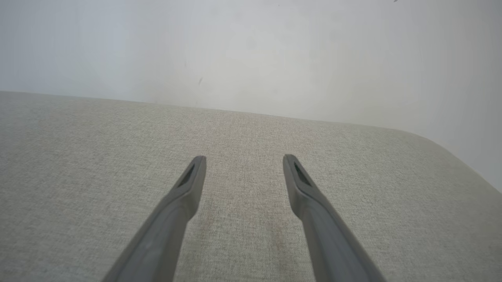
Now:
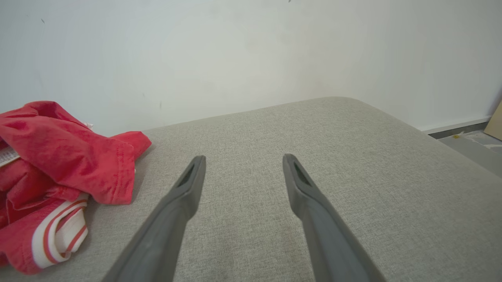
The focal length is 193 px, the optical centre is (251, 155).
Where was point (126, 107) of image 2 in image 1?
[163, 72]
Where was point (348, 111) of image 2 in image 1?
[443, 164]
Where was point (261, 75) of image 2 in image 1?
[329, 80]
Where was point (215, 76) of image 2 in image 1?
[275, 66]
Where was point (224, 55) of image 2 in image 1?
[295, 43]
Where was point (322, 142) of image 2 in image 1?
[427, 208]
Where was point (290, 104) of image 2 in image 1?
[363, 128]
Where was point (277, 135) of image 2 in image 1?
[358, 173]
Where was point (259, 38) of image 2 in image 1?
[345, 35]
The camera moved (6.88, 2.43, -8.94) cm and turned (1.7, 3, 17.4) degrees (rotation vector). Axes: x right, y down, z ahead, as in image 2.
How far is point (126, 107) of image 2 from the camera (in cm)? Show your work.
Match in image 1: (163, 72)
Lens distortion: small
Corrected for the turn = (163, 72) rotated by (-1.7, -3, -17.4) degrees = (131, 108)
Parallax in x = 131 - 126 = 5 px, too small to triangulate
Depth by eye ≈ 53.0 cm
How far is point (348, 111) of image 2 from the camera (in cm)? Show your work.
Match in image 1: (443, 164)
Lens distortion: too large to triangulate
Depth by eye ≈ 37.5 cm
